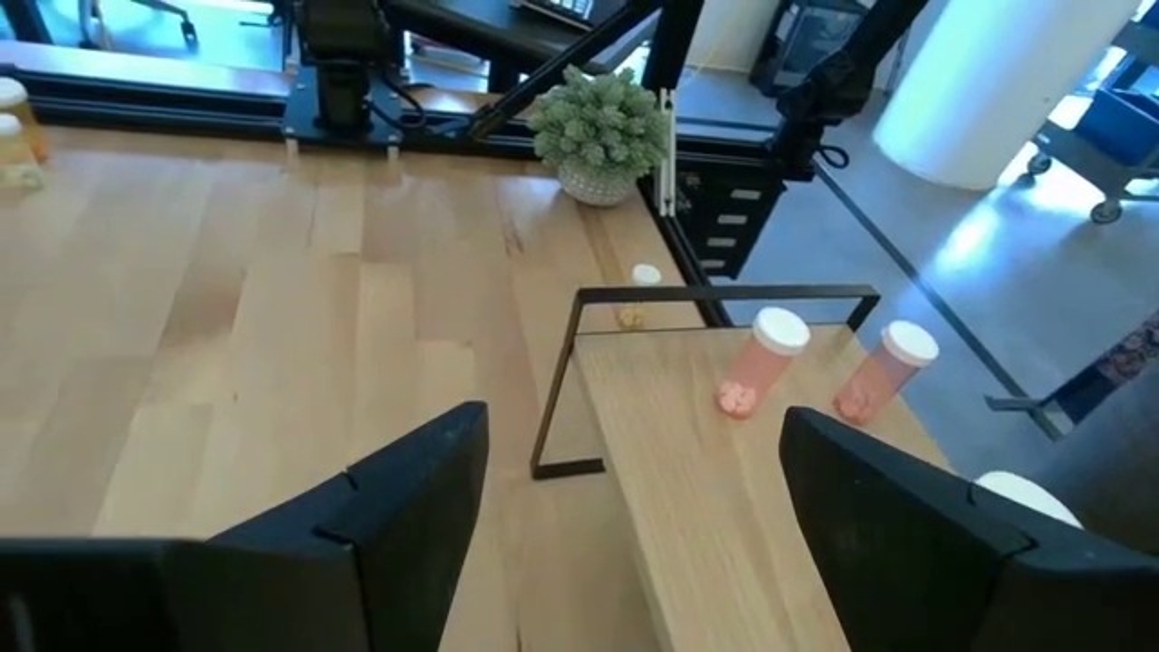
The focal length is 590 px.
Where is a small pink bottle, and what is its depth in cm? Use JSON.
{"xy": [779, 341], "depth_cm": 29.3}
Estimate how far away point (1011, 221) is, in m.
2.87
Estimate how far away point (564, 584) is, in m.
0.39
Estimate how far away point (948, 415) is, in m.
1.74
